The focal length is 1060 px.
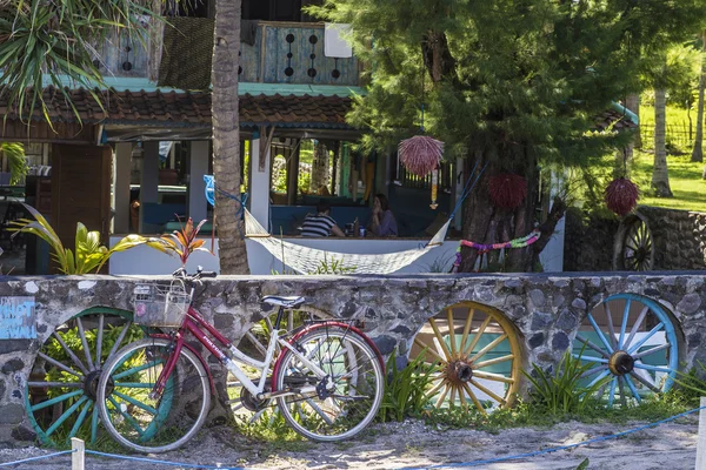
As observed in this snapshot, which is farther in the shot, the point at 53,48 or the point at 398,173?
the point at 398,173

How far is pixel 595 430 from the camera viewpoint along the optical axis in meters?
7.44

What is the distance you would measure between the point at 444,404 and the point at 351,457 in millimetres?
1741

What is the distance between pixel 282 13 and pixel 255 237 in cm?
617

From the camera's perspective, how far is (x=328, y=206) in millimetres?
16344

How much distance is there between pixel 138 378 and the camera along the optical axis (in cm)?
723

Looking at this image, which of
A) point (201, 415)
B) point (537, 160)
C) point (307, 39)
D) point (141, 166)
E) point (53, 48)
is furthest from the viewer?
point (141, 166)

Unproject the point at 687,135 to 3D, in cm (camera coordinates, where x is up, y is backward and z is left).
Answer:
(312, -3309, -1049)

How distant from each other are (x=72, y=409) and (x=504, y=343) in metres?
4.56

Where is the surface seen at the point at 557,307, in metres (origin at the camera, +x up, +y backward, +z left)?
(-0.54, -7.82, -1.51)

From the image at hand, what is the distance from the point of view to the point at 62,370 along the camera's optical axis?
7.10 meters

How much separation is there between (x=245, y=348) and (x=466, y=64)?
14.4ft

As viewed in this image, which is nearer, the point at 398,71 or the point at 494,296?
the point at 494,296

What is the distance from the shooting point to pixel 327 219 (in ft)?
49.0

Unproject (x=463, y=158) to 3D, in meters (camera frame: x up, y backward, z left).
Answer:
(0.98, -13.44, -1.40)

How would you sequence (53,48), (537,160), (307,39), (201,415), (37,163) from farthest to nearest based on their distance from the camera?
(37,163)
(307,39)
(537,160)
(53,48)
(201,415)

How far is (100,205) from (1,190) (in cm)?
699

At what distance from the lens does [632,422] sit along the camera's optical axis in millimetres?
7688

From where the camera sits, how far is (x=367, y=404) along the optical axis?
7.26 metres

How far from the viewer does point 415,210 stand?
56.1 feet

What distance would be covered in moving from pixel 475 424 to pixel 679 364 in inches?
73.4

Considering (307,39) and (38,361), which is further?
(307,39)

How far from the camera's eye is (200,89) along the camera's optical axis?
14516mm
